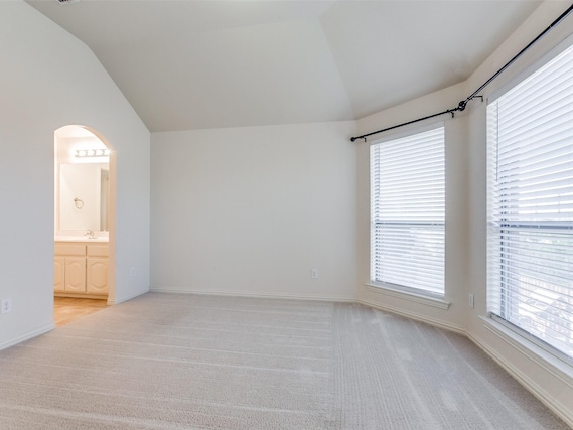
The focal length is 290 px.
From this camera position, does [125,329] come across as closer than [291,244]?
Yes

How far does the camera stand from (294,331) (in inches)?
110

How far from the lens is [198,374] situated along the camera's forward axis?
2.03 m

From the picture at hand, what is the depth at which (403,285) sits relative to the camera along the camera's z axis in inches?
132

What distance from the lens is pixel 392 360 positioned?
2243 mm

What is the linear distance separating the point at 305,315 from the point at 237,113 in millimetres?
2764

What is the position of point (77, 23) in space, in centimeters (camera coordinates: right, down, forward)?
(-210, -192, 283)

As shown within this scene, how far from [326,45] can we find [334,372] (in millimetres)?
2986

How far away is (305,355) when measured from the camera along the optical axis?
230 centimetres

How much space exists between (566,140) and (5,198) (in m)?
4.11

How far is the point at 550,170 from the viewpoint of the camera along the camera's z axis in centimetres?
184

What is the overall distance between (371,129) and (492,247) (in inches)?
75.8

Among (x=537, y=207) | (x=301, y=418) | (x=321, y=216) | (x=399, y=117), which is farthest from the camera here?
(x=321, y=216)

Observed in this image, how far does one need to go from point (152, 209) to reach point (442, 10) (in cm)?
415

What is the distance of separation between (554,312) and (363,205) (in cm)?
216

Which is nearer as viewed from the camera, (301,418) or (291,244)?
(301,418)

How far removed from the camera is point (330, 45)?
2901 millimetres

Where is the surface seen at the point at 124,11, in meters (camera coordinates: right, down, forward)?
(-1.53, -1.92, 2.68)

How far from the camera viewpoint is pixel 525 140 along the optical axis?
2.07 meters

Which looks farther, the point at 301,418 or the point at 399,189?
the point at 399,189

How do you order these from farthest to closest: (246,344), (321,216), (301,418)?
(321,216)
(246,344)
(301,418)

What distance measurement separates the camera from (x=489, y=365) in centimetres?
217

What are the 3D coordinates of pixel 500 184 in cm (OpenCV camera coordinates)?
(175, -25, 235)
